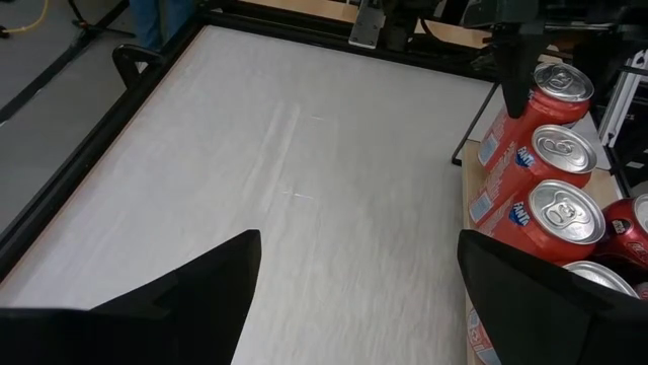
* **depth at the red can near x=624, y=246:** 24.3 centimetres
* **gripper-frame in-plane TCP move to the red can near x=624, y=246:** 21.2 centimetres right, 7.0 centimetres down
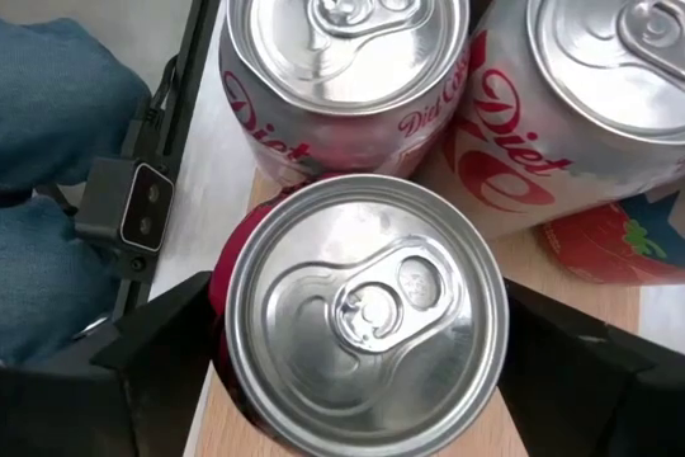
* **depth at the Diet Coke can near x=358, y=298:** 8.0 centimetres
